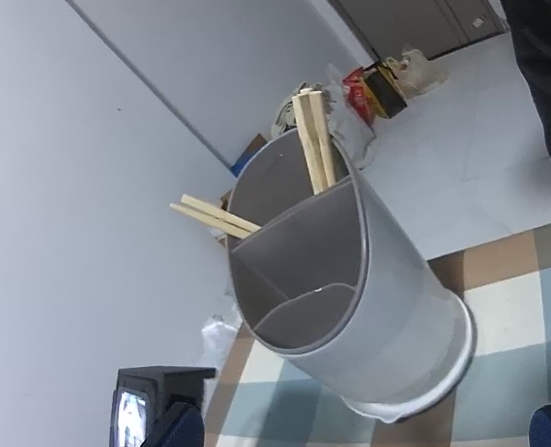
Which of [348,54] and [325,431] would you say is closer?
[325,431]

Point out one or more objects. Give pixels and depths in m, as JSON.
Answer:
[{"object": "grey utensil holder", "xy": [358, 297], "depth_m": 0.186}]

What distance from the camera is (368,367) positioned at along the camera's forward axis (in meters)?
0.205

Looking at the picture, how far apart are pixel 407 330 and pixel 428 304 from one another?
25 millimetres

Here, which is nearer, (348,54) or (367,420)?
(367,420)

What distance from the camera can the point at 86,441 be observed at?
2.915 ft

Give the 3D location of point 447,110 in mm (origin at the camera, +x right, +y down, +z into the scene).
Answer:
(709, -517, 1528)

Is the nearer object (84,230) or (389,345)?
(389,345)

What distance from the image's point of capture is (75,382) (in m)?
0.932

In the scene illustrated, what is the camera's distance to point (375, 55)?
2395 millimetres

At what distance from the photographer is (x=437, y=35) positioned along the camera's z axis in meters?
2.104

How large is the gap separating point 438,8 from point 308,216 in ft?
7.736

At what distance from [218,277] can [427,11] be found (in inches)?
76.94

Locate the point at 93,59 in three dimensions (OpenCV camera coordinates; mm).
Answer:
(-678, -601, 1216)

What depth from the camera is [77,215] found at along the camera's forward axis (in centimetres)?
107.6

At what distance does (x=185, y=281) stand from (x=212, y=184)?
0.380 metres

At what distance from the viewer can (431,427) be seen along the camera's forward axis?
0.215 m

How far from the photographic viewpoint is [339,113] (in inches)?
61.80
